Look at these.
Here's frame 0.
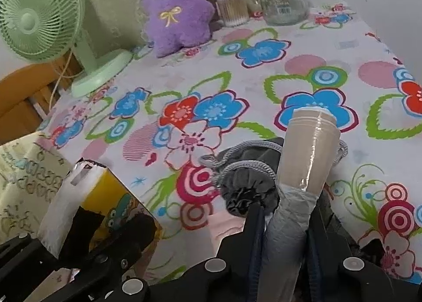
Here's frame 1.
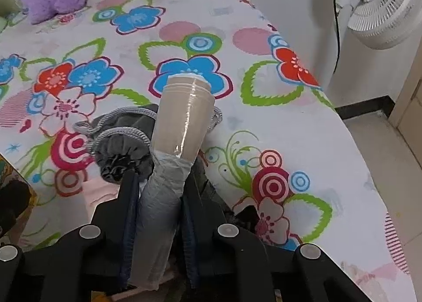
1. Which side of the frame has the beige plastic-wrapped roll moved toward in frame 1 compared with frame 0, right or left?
left
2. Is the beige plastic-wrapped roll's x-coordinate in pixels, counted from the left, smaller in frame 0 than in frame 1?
no
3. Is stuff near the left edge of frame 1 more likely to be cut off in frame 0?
no
